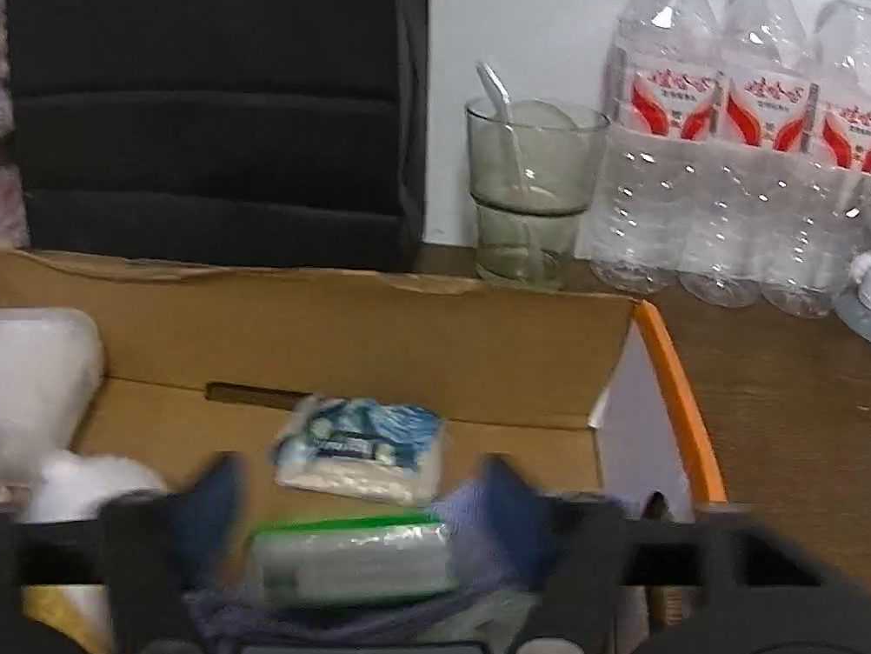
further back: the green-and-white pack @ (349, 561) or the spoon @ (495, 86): spoon
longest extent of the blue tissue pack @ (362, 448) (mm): 66
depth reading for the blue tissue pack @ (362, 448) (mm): 250
